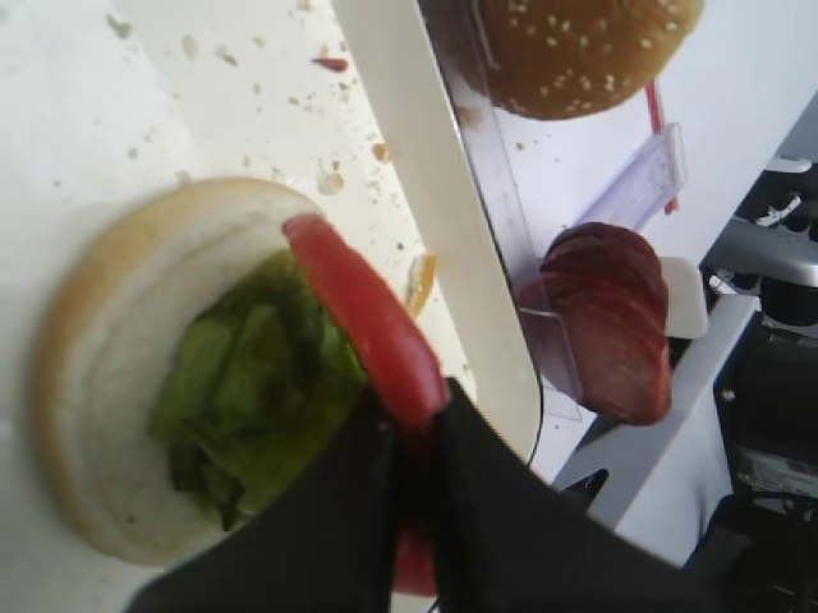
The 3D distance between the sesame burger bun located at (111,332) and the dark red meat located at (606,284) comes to 15.9 centimeters.
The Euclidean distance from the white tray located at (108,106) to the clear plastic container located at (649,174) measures 26.9 centimeters.
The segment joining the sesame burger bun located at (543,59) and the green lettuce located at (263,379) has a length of 11.4 centimeters.
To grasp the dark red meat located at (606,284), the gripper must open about 3.6 centimeters.
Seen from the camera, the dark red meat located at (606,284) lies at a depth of 22.0 centimeters.
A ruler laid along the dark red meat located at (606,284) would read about 7.5 centimeters.
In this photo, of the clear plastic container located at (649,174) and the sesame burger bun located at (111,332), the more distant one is the clear plastic container.
